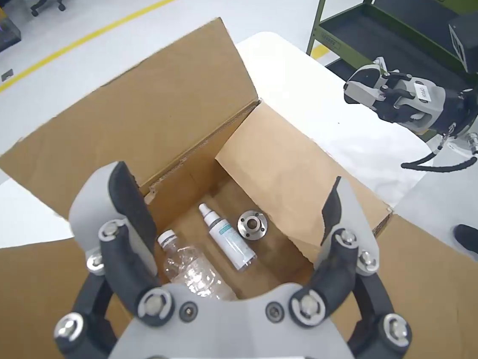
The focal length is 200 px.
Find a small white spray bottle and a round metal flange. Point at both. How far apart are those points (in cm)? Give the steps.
Small white spray bottle: at (227, 238), depth ≈ 35.3 cm
Round metal flange: at (251, 225), depth ≈ 37.9 cm
Gap across the image ≈ 4.7 cm
Depth gap = 37.9 − 35.3 = 2.6 cm
Total distance = √(gap across the image² + depth gap²) = √(4.7² + 2.6²) = 5.4 cm
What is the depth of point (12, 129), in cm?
132.8
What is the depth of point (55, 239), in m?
0.41
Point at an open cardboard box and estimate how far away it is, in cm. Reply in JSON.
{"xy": [151, 111], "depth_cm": 24.1}
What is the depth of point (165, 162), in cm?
26.8
